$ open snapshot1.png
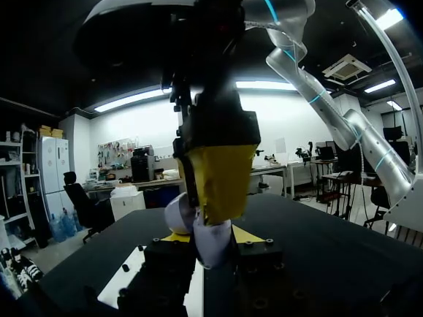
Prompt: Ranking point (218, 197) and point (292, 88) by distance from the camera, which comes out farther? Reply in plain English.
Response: Between point (218, 197) and point (292, 88), the one lying at greater depth is point (292, 88).

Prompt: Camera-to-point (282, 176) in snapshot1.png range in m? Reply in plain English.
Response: The camera sees point (282, 176) in snapshot1.png at a depth of 2.39 metres.

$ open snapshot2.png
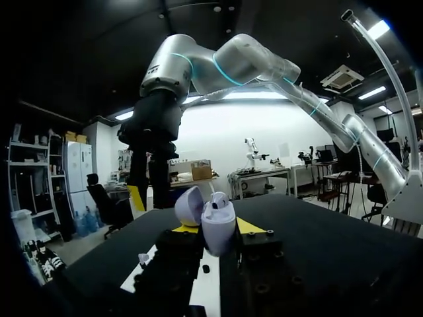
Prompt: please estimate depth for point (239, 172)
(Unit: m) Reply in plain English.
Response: Relative to the camera, point (239, 172) sits at a depth of 2.39 metres.

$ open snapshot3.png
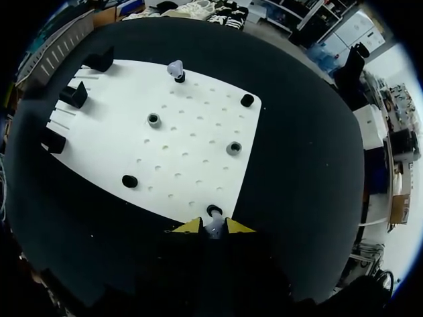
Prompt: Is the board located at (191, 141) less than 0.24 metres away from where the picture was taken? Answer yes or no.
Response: yes

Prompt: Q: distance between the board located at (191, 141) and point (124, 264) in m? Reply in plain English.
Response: The board located at (191, 141) and point (124, 264) are 0.16 metres apart.

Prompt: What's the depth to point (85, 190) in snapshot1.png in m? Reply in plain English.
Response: Relative to the camera, point (85, 190) in snapshot1.png sits at a depth of 2.29 metres.

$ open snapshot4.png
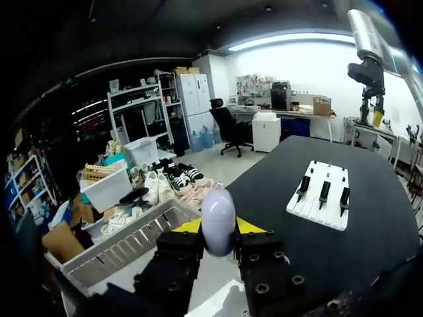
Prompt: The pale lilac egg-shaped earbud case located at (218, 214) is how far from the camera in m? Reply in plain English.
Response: In this image, the depth of the pale lilac egg-shaped earbud case located at (218, 214) is roughly 0.09 metres.

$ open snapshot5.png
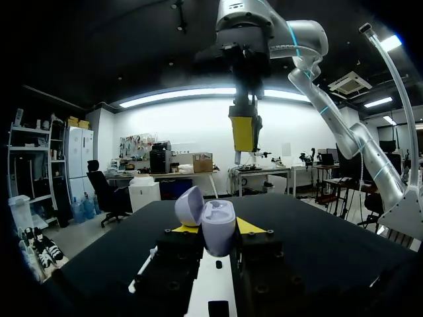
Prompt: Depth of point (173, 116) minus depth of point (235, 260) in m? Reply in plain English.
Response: In this image, point (173, 116) is behind point (235, 260) by roughly 2.84 metres.

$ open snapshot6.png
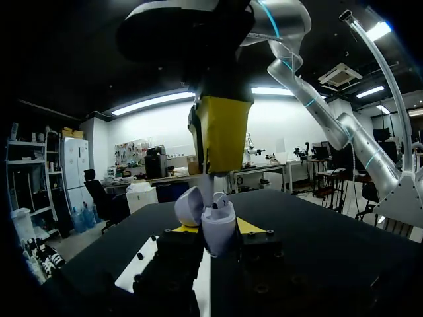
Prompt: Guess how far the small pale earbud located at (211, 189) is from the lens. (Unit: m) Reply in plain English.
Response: From the lens, the small pale earbud located at (211, 189) is about 0.08 metres away.

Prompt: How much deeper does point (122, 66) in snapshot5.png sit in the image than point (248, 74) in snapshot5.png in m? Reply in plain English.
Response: Point (122, 66) in snapshot5.png is more remote from the camera than point (248, 74) in snapshot5.png by 1.85 metres.

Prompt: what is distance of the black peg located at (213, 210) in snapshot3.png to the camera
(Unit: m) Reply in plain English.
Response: The camera sees the black peg located at (213, 210) in snapshot3.png at a depth of 0.12 metres.

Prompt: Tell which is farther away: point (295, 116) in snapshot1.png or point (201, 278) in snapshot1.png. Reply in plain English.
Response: For point (295, 116) in snapshot1.png versus point (201, 278) in snapshot1.png, the deeper object is point (295, 116) in snapshot1.png.

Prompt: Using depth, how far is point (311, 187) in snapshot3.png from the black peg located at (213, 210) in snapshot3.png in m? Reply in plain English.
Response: The actual distance between point (311, 187) in snapshot3.png and the black peg located at (213, 210) in snapshot3.png is close to 0.15 metres.

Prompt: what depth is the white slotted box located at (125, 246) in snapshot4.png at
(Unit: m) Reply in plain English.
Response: The z-distance from the camera to the white slotted box located at (125, 246) in snapshot4.png is 0.19 metres.

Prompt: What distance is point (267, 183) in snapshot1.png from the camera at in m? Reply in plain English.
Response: Along the camera's viewing axis, point (267, 183) in snapshot1.png is 3.09 metres out.

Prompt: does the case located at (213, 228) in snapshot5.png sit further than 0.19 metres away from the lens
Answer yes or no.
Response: no

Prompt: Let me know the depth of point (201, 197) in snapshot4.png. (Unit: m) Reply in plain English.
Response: Relative to the camera, point (201, 197) in snapshot4.png sits at a depth of 0.65 metres.

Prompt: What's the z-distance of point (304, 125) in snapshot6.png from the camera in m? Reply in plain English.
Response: The camera is separated from point (304, 125) in snapshot6.png by 3.28 metres.

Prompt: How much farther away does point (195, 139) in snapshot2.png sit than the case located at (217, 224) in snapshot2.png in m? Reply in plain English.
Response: Compared with the case located at (217, 224) in snapshot2.png, point (195, 139) in snapshot2.png is farther from the lens by 3.03 metres.

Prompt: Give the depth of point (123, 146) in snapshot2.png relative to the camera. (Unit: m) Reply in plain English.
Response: The camera sees point (123, 146) in snapshot2.png at a depth of 3.02 metres.

